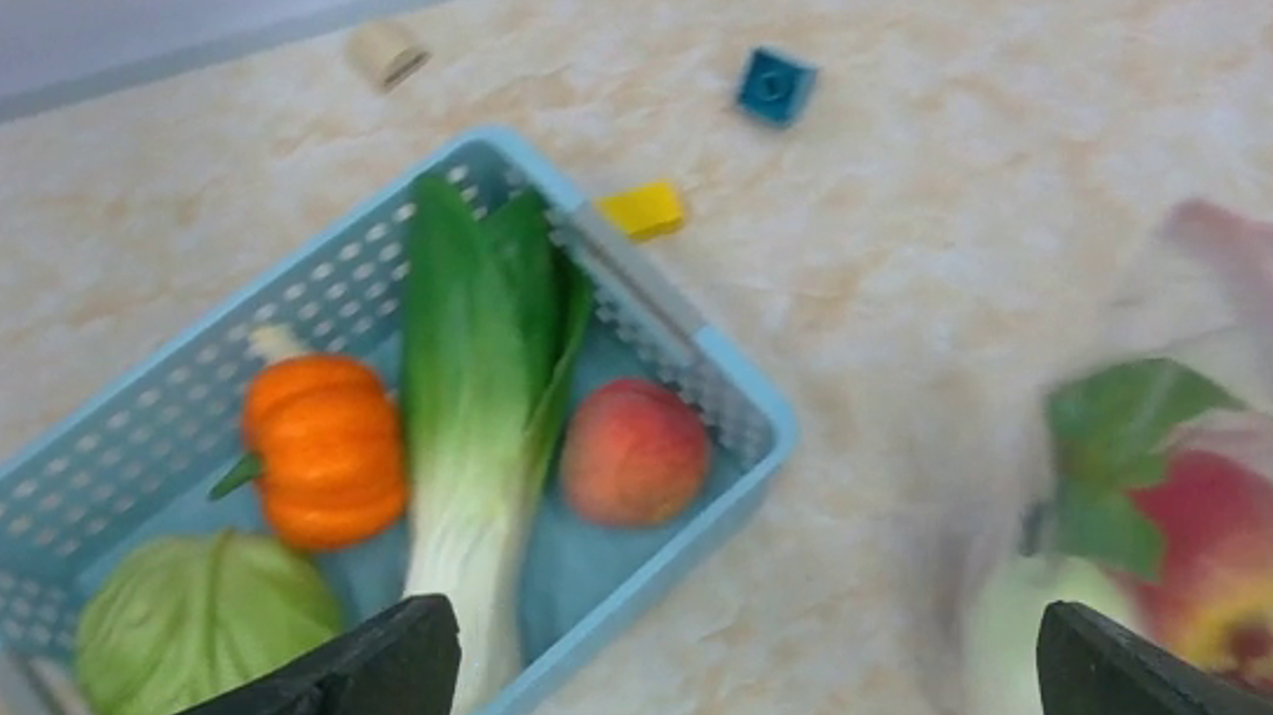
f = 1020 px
1. narrower than 0.9in, the orange pumpkin?
1: No
2: Yes
1: No
2. is the red fruit near (636, 444) thinner than 4in across
1: Yes
2: No
1: Yes
3. Say how far the orange pumpkin near (324, 427) is from the light blue basket near (104, 486).
1: 11in
2: 5in
3: 7in
2: 5in
4. Compute the depth of the light blue basket in camera coordinates.
1: 8in
2: 17in
2: 17in
